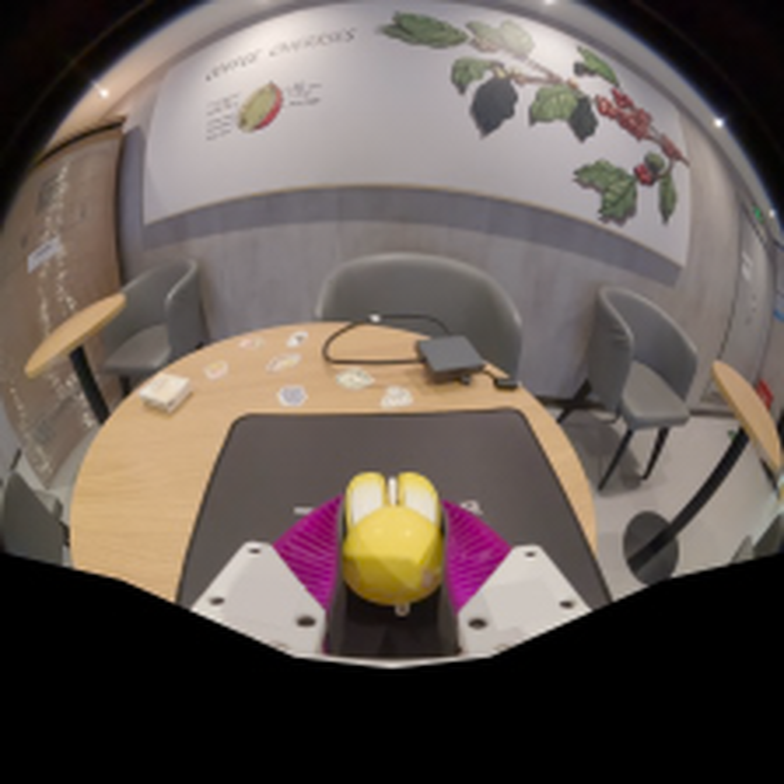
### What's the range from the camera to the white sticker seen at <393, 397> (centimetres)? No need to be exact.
approximately 33 centimetres

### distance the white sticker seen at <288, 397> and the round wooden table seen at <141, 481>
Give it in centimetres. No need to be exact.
approximately 19 centimetres

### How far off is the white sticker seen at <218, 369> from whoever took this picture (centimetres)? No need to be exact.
approximately 36 centimetres

